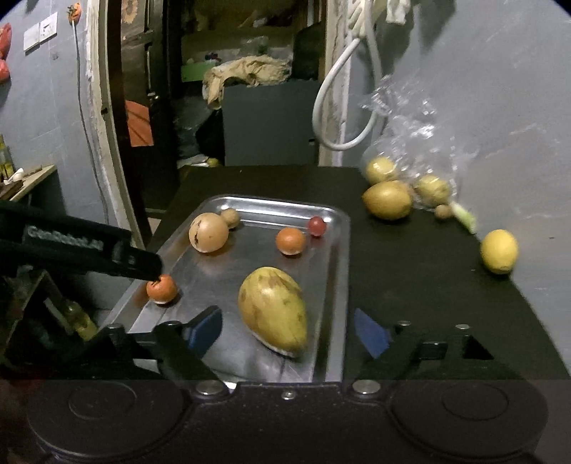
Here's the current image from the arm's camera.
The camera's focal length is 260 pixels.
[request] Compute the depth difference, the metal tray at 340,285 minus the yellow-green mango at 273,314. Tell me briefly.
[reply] Looks like 2.5 inches.
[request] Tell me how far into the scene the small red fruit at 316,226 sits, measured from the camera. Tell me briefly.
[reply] About 12.7 inches.
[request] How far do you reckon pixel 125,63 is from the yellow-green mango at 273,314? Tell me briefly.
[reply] 66.8 inches or so.
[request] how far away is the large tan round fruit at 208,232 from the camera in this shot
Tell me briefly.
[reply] The large tan round fruit at 208,232 sits about 11.2 inches away.
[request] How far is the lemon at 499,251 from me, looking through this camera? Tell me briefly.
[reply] 10.2 inches, roughly.
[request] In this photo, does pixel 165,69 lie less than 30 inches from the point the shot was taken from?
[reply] No
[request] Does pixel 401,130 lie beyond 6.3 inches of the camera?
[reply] Yes
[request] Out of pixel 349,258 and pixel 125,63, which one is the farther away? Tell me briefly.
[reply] Pixel 125,63 is further.
